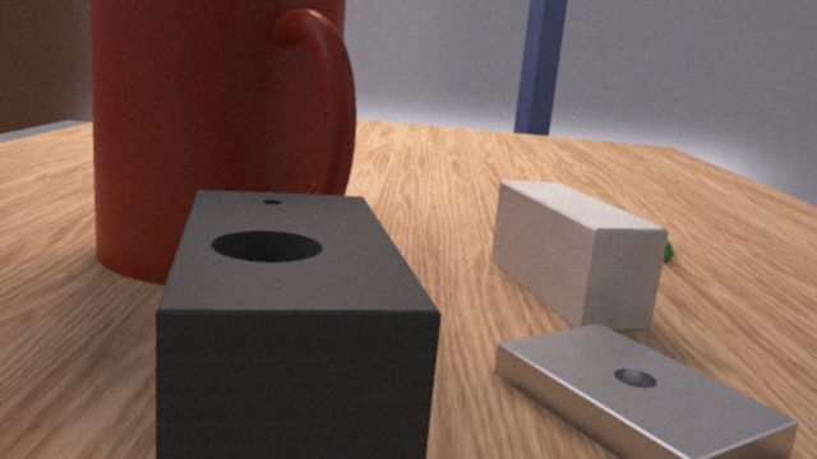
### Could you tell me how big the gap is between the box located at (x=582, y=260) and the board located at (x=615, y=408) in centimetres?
1.3

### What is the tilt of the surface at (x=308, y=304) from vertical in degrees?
89

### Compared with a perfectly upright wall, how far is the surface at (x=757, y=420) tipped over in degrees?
90

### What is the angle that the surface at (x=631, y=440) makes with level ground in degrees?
90

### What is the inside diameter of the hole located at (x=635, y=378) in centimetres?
1.0

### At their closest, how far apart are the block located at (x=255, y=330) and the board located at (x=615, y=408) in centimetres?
3.7

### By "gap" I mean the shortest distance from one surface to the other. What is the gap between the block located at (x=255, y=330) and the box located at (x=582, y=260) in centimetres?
7.6

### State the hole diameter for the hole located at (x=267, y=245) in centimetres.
2.1

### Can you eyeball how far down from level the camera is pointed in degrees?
15

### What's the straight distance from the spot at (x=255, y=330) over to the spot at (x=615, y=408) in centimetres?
9.2

